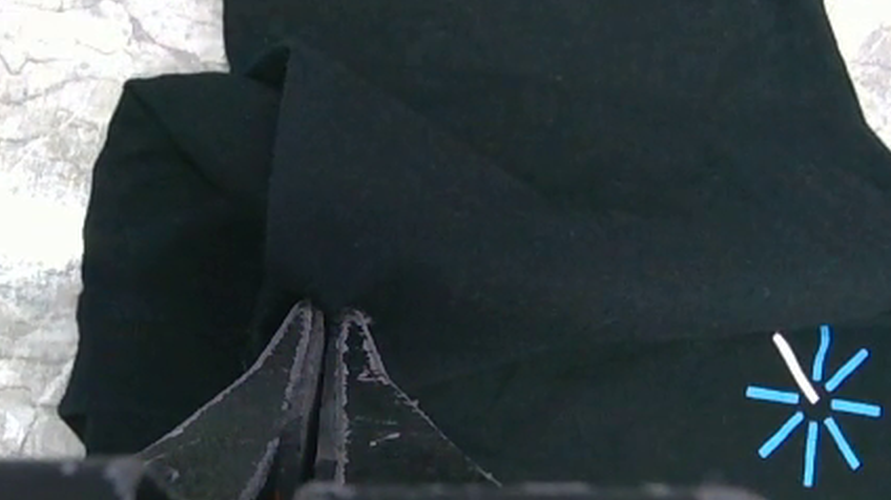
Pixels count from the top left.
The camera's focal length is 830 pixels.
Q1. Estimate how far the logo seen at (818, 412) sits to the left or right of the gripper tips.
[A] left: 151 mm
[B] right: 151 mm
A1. [B]

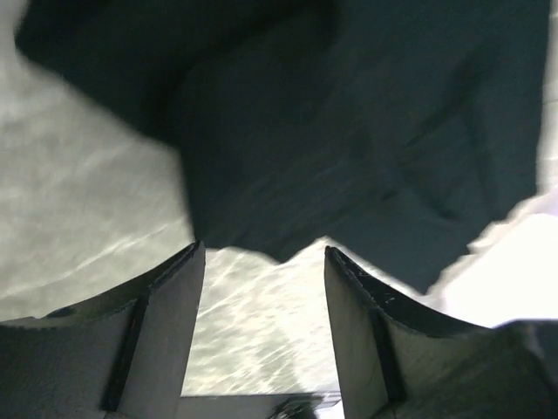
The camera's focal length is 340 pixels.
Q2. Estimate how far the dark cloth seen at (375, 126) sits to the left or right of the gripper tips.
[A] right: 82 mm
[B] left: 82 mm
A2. [A]

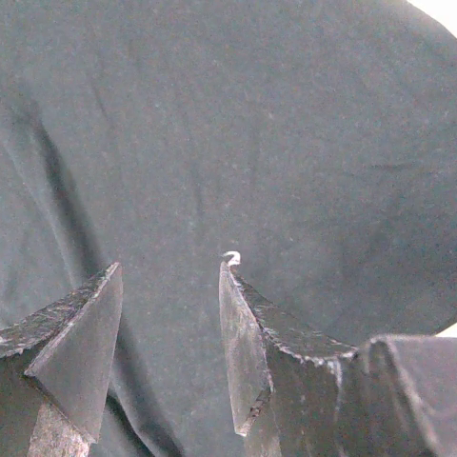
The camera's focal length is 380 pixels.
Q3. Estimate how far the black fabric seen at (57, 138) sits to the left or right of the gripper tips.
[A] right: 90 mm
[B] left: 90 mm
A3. [B]

